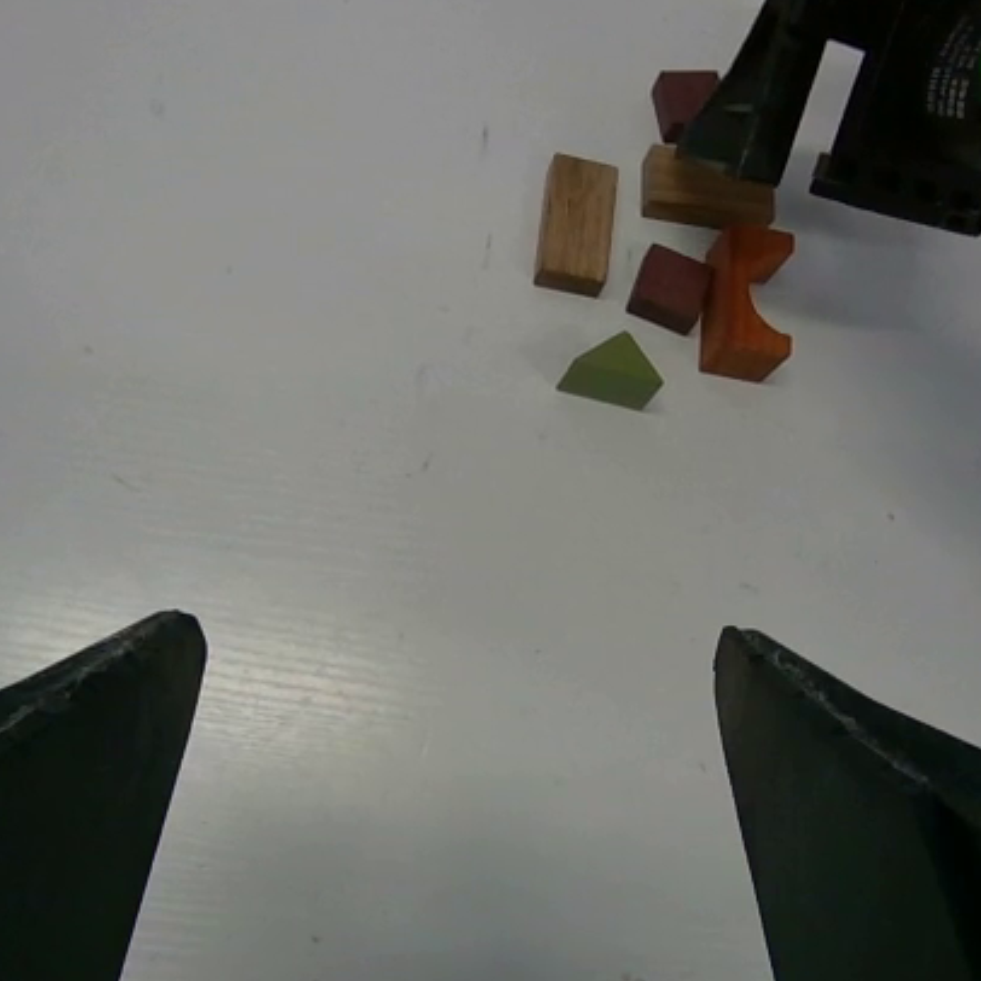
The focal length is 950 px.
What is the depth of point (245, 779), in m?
0.344
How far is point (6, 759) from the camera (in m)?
0.092
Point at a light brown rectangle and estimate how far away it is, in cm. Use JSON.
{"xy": [578, 187], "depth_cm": 41.2}
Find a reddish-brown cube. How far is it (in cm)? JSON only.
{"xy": [670, 291], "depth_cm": 40.7}
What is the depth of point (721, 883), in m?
0.364
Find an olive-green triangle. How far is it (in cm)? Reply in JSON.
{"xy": [617, 375], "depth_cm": 38.1}
